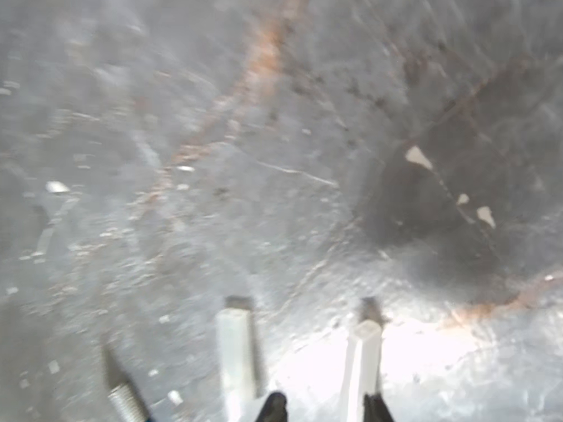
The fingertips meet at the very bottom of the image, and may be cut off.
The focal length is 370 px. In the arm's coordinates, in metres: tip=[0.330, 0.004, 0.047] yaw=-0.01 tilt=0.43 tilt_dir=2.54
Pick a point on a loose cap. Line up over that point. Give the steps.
Loose cap: pixel (360, 366)
Spot straight below the gripper: (371, 329)
Error right in the image: about -0.003 m
Error up in the image: about -0.014 m
Image right, in the arm's axes = (cos(yaw), sin(yaw)) = (cos(-0.01), sin(-0.01)) = (1.000, -0.010)
Image up, in the arm's axes = (-sin(yaw), cos(yaw)) = (0.010, 1.000)
Move = error right * image right + error up * image up = -0.003 * (1.000, -0.010) + (-0.014) * (0.010, 1.000) = (-0.003, -0.014) m
Target = tip + move = (0.330, 0.004) + (-0.003, -0.014) = (0.327, -0.010) m
Length of the move = sqrt((-0.003)^2 + (-0.014)^2) = 0.014 m
Already lined up (within 0.02 m)? 0.014 < 0.02, so yes
